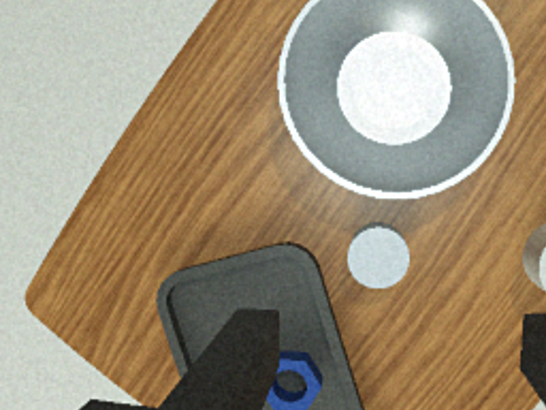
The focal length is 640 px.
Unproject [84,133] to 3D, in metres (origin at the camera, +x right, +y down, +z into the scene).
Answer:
(-0.119, -0.042, 0.388)

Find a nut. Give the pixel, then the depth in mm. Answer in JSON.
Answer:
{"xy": [297, 398], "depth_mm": 364}

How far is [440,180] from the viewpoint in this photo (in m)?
0.316

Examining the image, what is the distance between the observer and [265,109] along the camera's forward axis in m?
0.368

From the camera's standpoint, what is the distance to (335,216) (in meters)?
0.367

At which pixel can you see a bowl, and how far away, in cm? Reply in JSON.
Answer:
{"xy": [395, 82], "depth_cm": 35.1}

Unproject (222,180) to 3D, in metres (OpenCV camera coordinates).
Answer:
(-0.030, -0.014, 0.375)

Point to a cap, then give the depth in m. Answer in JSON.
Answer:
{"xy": [378, 255], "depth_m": 0.336}

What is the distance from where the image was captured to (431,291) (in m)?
0.362

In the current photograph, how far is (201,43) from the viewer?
0.371m

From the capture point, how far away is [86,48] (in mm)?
384

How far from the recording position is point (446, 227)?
0.357 meters

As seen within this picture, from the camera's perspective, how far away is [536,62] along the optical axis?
341 mm

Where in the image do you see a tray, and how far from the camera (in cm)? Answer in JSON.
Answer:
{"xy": [306, 327], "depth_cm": 37.2}
